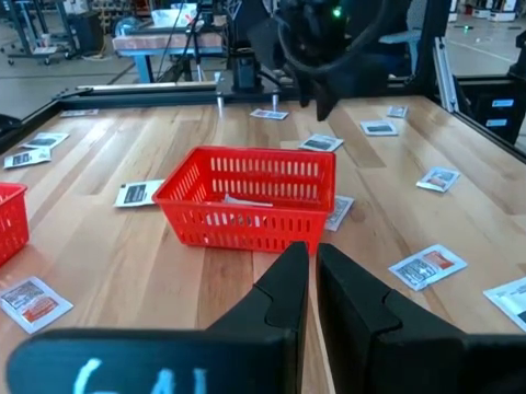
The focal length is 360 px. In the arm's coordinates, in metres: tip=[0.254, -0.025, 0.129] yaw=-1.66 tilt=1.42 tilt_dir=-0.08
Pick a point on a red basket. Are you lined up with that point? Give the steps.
Red basket: at (285, 178)
Spot straight below the gripper: below the picture
Offset right in the picture ≈ -0.013 m
Offset up in the picture ≈ 0.270 m
Picture right, in the arm's axes = (cos(yaw), sin(yaw)) = (cos(-1.66), sin(-1.66)) = (-0.089, -0.996)
Picture up, in the arm's axes = (-sin(yaw), cos(yaw)) = (0.996, -0.089)
Move = offset right × picture right + offset up × picture up = -0.013 × (-0.089, -0.996) + 0.270 × (0.996, -0.089) = (0.270, -0.011) m
Goal = tip + move = (0.254, -0.025) + (0.270, -0.011) = (0.524, -0.036) m
Distance to move = √(0.270² + (-0.011)²) = 0.270 m
Lined up (within 0.02 m)? 0.270 ≥ 0.02, so no
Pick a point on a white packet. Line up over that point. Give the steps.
White packet: at (30, 301)
Spot straight below the gripper: below the picture
Offset right in the picture ≈ -0.216 m
Offset up in the picture ≈ 0.118 m
Picture right, in the arm's axes = (cos(yaw), sin(yaw)) = (cos(-1.66), sin(-1.66)) = (-0.089, -0.996)
Picture up, in the arm's axes = (-sin(yaw), cos(yaw)) = (0.996, -0.089)
Move = offset right × picture right + offset up × picture up = -0.216 × (-0.089, -0.996) + 0.118 × (0.996, -0.089) = (0.137, 0.205) m
Goal = tip + move = (0.254, -0.025) + (0.137, 0.205) = (0.391, 0.180) m
Distance to move = √(0.137² + 0.205²) = 0.247 m
Lined up to begin with (within 0.02 m)? 0.247 ≥ 0.02, so no
